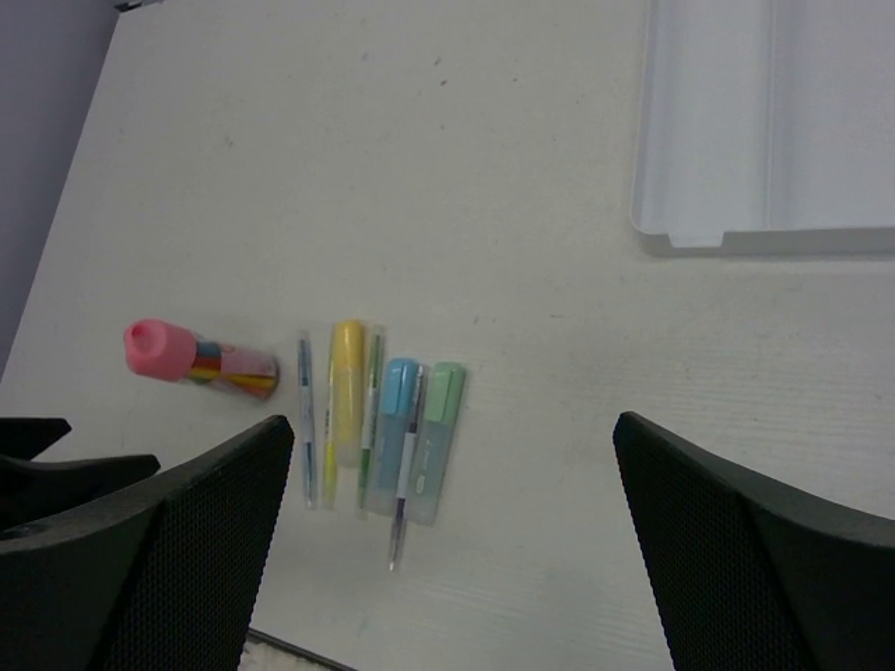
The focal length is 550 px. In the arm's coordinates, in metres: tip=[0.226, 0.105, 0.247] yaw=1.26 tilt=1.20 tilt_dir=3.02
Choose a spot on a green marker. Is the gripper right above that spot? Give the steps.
Green marker: at (374, 355)
Where the gripper would land: (614, 463)
Error right in the picture ≈ -0.183 m
Error up in the picture ≈ 0.090 m
Picture right, in the arm's axes = (cos(yaw), sin(yaw)) = (cos(1.26), sin(1.26)) = (0.306, 0.952)
Picture up, in the arm's axes = (-sin(yaw), cos(yaw)) = (-0.952, 0.306)
Move = error right · picture right + error up · picture up = -0.183 · (0.306, 0.952) + 0.090 · (-0.952, 0.306) = (-0.142, -0.147) m
New position = tip + move = (0.226, 0.105) + (-0.142, -0.147) = (0.084, -0.042) m
Length of the move = √((-0.142)² + (-0.147)²) = 0.204 m
Lined up (within 0.02 m)? 0.204 ≥ 0.02, so no
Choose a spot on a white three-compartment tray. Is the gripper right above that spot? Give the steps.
White three-compartment tray: at (765, 146)
Where the gripper would land: (614, 463)
Error right in the picture ≈ 0.115 m
Error up in the picture ≈ 0.203 m
Picture right, in the arm's axes = (cos(yaw), sin(yaw)) = (cos(1.26), sin(1.26)) = (0.306, 0.952)
Picture up, in the arm's axes = (-sin(yaw), cos(yaw)) = (-0.952, 0.306)
Move = error right · picture right + error up · picture up = 0.115 · (0.306, 0.952) + 0.203 · (-0.952, 0.306) = (-0.158, 0.172) m
New position = tip + move = (0.226, 0.105) + (-0.158, 0.172) = (0.068, 0.277) m
Length of the move = √((-0.158)² + 0.172²) = 0.234 m
Lined up (within 0.02 m)? 0.234 ≥ 0.02, so no
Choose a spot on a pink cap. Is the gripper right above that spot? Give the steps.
Pink cap: at (160, 348)
Where the gripper would land: (614, 463)
Error right in the picture ≈ -0.284 m
Error up in the picture ≈ 0.078 m
Picture right, in the arm's axes = (cos(yaw), sin(yaw)) = (cos(1.26), sin(1.26)) = (0.306, 0.952)
Picture up, in the arm's axes = (-sin(yaw), cos(yaw)) = (-0.952, 0.306)
Move = error right · picture right + error up · picture up = -0.284 · (0.306, 0.952) + 0.078 · (-0.952, 0.306) = (-0.161, -0.246) m
New position = tip + move = (0.226, 0.105) + (-0.161, -0.246) = (0.065, -0.141) m
Length of the move = √((-0.161)² + (-0.246)²) = 0.294 m
Lined up (within 0.02 m)? 0.294 ≥ 0.02, so no
